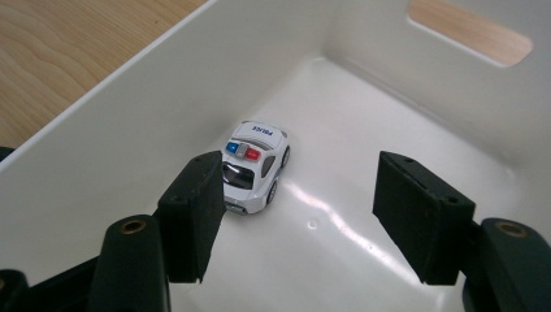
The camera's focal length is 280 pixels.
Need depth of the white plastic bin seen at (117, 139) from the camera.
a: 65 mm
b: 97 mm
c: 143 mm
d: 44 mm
c
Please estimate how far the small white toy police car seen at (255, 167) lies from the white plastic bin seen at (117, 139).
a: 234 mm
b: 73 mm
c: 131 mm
b
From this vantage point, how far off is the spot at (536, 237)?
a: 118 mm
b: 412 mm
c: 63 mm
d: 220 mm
c
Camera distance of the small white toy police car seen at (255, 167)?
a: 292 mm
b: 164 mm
b
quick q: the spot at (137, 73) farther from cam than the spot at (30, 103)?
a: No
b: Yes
a
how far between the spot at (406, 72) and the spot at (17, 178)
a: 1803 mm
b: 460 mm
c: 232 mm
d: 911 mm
c
